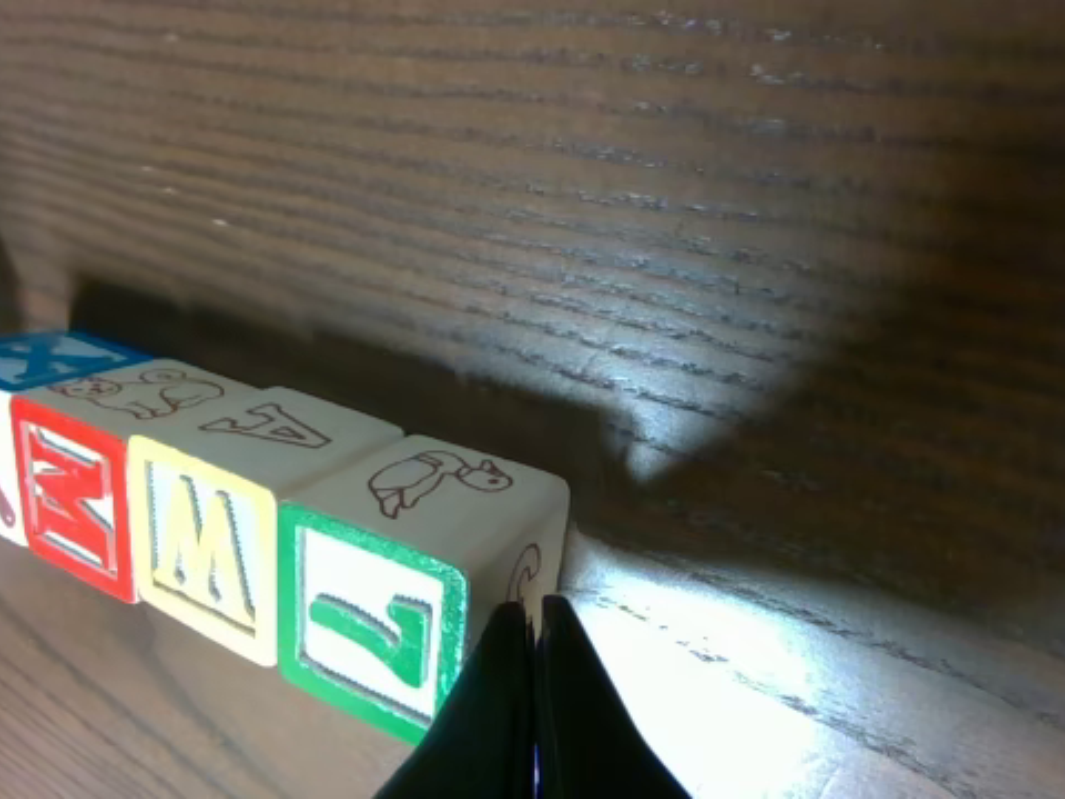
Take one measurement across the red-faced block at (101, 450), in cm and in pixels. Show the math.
True size ≈ 3.8 cm
Edge pixels: (43, 558), (150, 361)
Size in the image = √((150 − 43)² + (558 − 361)²) = 224 px
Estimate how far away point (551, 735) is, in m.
0.064
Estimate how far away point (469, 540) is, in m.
0.090
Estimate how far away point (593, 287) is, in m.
0.101
